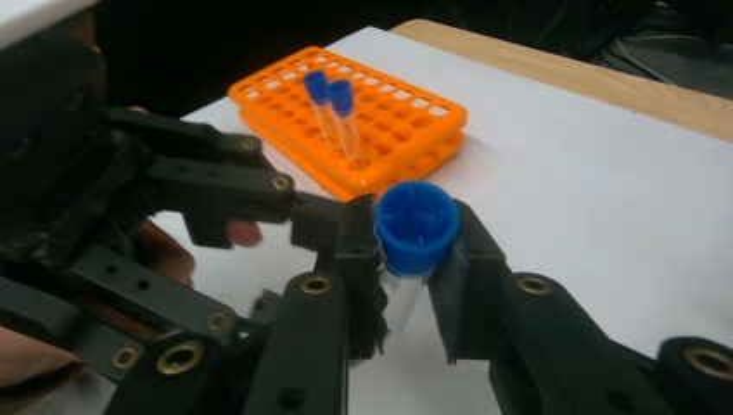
Question: Is the orange rack at pixel 410,123 or the blue cap at pixel 415,220 wider in reality?
Answer: The orange rack.

Question: Along the camera's depth axis, is the orange rack at pixel 410,123 closer or farther than the blue cap at pixel 415,220?
Answer: Farther.

Question: Okay, so there's the blue cap at pixel 415,220. Is the blue-capped test tube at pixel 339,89 closer to the camera than that, or farther?
Answer: Farther.

Question: Considering only the image's vertical axis, to reach the blue cap at pixel 415,220, which way does the orange rack at pixel 410,123 need to move?
Answer: Down.

Question: The blue cap at pixel 415,220 is the goal: which vertical direction on screen gets the blue-capped test tube there?
Answer: Down.

